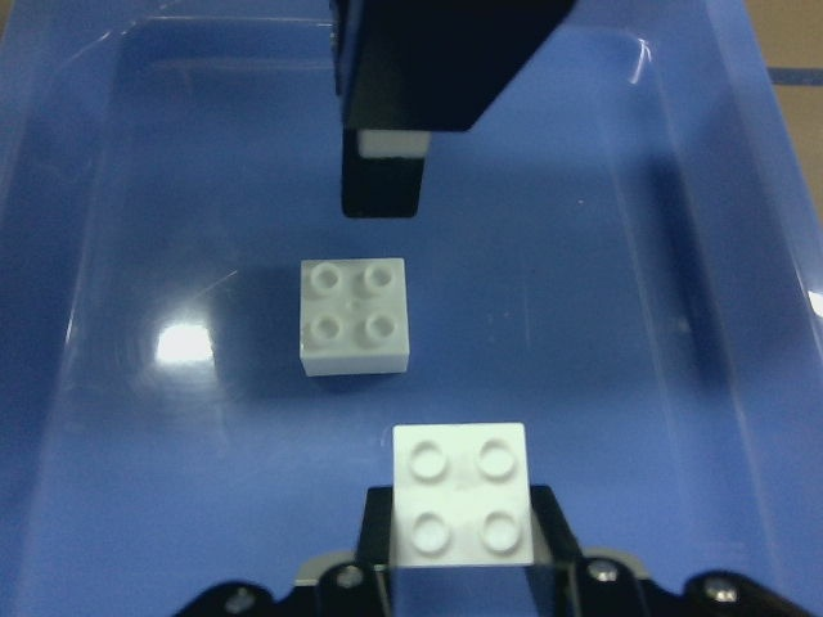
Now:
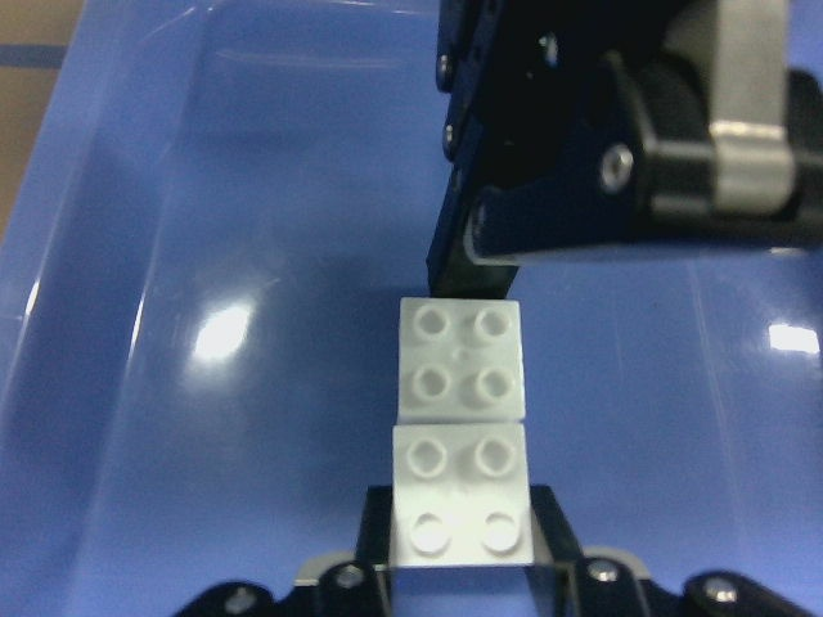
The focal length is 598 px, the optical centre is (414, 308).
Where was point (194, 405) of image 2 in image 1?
[126, 363]
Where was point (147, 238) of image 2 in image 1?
[80, 221]
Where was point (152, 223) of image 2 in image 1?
[84, 207]
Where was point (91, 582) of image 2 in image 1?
[37, 516]
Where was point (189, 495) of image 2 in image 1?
[122, 439]
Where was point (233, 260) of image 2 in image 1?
[158, 237]
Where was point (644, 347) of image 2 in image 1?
[524, 295]
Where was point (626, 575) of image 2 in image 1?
on the gripper
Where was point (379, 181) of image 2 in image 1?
[290, 162]
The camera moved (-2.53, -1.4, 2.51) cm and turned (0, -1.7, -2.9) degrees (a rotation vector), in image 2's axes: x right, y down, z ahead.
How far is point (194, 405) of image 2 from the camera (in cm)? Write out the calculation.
Same point in image 1: (126, 363)
Lens distortion: small
Corrected for the turn = (126, 363) rotated by (0, 1.7, 2.9) degrees = (145, 348)
Disparity in y = 348 − 405 = -57 px
Pixels from centre = 348 − 308 = 40 px
Depth = (focal length × move down − pixels from centre × move ahead) ÷ disparity = (598 × (-1.4) − 40 × 2.51) ÷ (-57) = (-837.2 − 100.4) ÷ (-57) = -937.6 ÷ (-57) = 16.4 cm
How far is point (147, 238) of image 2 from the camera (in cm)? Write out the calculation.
Same point in image 1: (80, 221)
Lens distortion: small
Corrected for the turn = (80, 221) rotated by (0, 1.7, 2.9) degrees = (108, 206)
Disparity in x = 108 − 147 = -39 px
Pixels from centre = 108 − 414 = -306 px
Depth = (focal length × move right − pixels from centre × move ahead) ÷ disparity = (598 × (-2.53) − (-306) × 2.51) ÷ (-39) = (-1512.94 − (-768.06)) ÷ (-39) = -744.88 ÷ (-39) = 19.1 cm
